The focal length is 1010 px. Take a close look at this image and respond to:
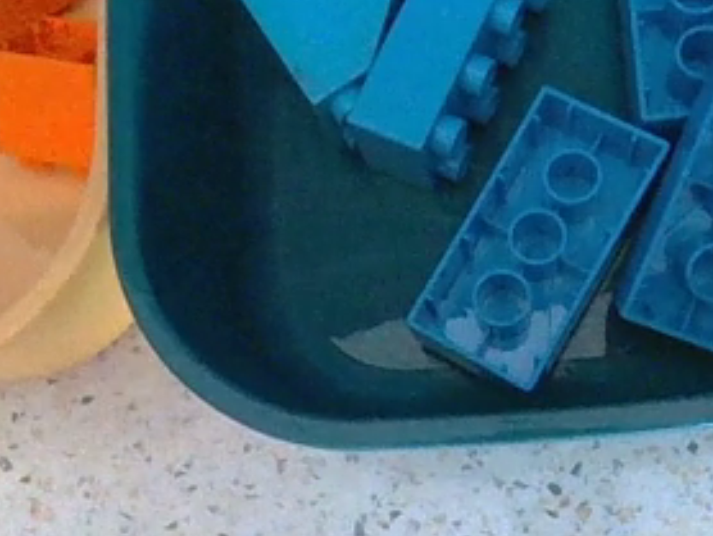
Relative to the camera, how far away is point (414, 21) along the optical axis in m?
0.232

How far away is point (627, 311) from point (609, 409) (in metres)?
0.048

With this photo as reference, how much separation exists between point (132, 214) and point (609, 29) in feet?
0.431

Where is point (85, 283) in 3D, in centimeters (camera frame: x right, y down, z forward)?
(-5.7, 0.3, 21.3)

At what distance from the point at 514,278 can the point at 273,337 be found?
6.2 cm

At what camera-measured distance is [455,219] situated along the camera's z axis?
251 millimetres

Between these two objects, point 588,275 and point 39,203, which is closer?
point 588,275

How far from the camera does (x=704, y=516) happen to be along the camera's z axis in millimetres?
227

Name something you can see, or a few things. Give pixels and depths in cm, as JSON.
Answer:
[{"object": "dark teal plastic tub", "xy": [216, 14], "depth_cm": 25.5}]

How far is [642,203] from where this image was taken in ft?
0.774

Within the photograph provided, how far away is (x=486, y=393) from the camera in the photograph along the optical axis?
0.234m

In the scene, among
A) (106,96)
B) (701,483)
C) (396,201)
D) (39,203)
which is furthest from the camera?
(39,203)

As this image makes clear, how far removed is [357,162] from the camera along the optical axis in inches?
10.22

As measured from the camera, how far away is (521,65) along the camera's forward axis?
0.258 m

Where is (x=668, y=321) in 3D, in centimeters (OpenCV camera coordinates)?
(6.7, 1.2, 21.7)

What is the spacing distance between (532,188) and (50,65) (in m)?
0.123

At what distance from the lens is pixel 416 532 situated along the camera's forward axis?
0.784 ft

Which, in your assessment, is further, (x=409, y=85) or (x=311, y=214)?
(x=311, y=214)
